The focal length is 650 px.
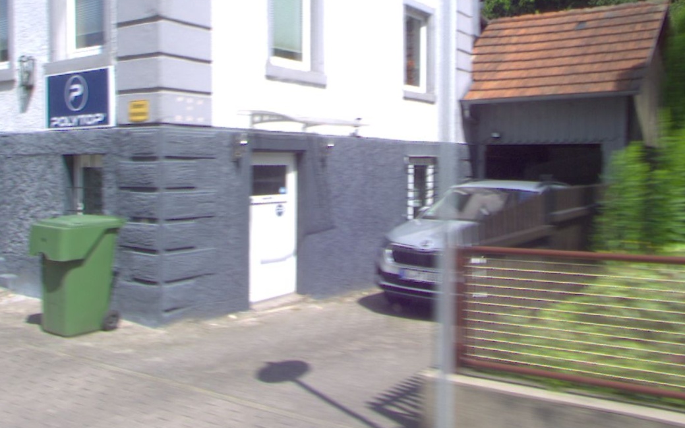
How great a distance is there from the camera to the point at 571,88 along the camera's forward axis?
36.8 feet

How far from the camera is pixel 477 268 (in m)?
3.67

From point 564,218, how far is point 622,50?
796cm

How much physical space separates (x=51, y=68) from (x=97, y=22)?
2.45 ft

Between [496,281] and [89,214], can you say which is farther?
[89,214]

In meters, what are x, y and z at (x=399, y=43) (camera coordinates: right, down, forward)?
(0.90, -2.60, 10.12)

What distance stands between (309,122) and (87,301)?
132 inches

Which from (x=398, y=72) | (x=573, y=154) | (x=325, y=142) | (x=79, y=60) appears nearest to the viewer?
(x=79, y=60)

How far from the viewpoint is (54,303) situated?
19.8 ft

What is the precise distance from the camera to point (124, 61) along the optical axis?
21.9 feet

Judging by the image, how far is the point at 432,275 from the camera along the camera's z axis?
7.20m

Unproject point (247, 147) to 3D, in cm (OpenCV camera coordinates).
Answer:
(-107, -73, 730)

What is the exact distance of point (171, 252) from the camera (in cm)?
649

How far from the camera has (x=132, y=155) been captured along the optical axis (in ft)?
21.6

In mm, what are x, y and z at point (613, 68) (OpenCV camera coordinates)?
(4721, -2437, 11174)

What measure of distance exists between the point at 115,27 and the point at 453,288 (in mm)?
4488

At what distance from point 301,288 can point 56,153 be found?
3.33 meters

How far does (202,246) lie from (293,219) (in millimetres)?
1793

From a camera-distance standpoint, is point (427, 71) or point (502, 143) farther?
point (502, 143)

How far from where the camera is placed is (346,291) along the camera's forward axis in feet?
29.9

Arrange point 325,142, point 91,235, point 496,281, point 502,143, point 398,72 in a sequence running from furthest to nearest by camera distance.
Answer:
point 502,143 > point 398,72 > point 325,142 > point 91,235 > point 496,281

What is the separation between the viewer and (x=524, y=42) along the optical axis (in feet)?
42.8
